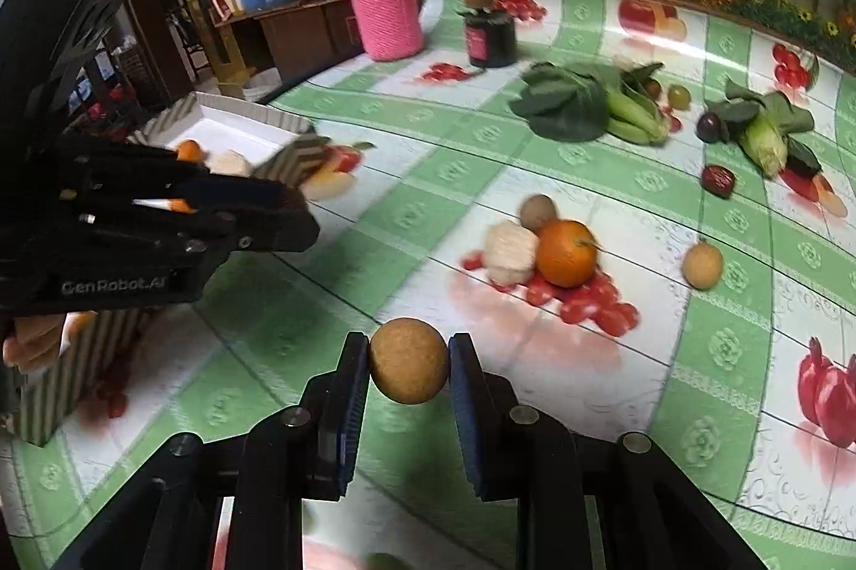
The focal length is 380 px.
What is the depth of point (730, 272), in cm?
15.5
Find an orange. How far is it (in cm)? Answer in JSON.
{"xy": [566, 248], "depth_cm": 15.8}
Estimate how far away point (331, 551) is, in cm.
10.8
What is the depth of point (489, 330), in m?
0.168
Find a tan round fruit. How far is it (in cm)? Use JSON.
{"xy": [538, 209], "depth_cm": 18.8}
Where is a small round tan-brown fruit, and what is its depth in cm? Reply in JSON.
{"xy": [411, 366], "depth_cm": 10.3}
